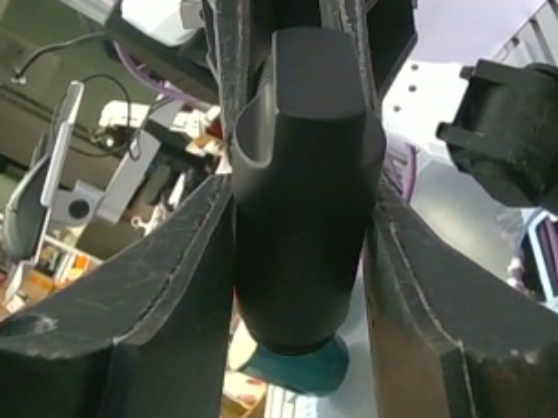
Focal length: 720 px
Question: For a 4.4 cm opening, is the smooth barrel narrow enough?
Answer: Yes.

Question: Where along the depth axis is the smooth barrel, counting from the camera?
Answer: 10.5 cm.

